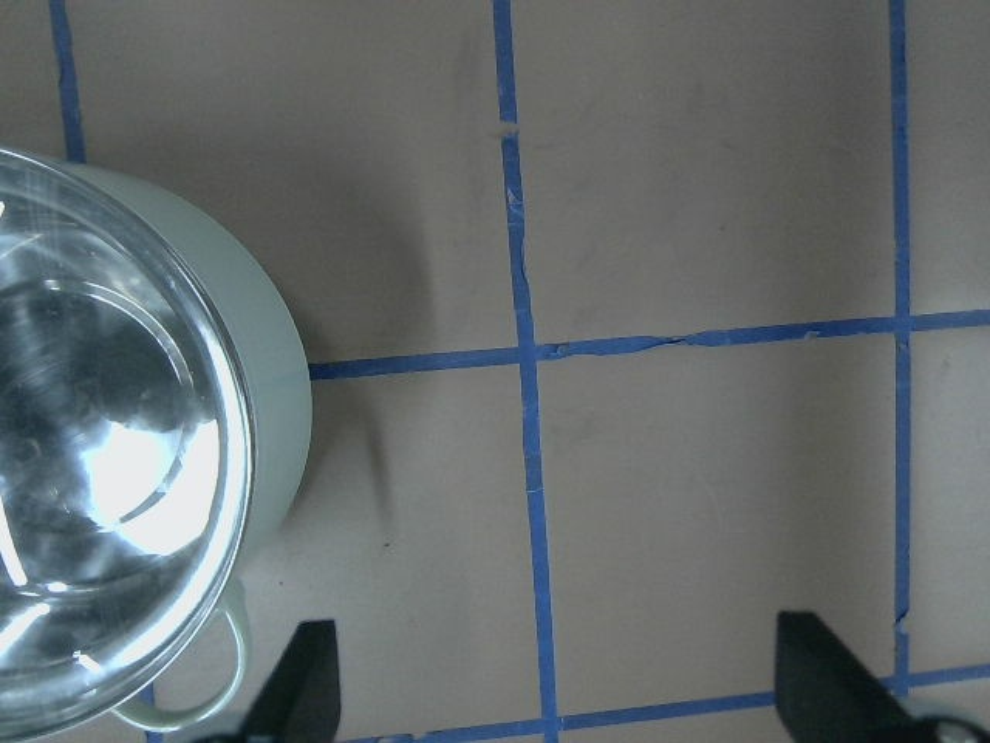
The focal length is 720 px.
**sideways and vertical correction to aim the gripper at the pot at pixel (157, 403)? Reply in plain English.**
To face the pot head-on, the hand should translate 193 mm left and 21 mm up.

**What's the distance to the pot from the camera position? Reply in plain English.**
From the lens, the pot is about 377 mm away.

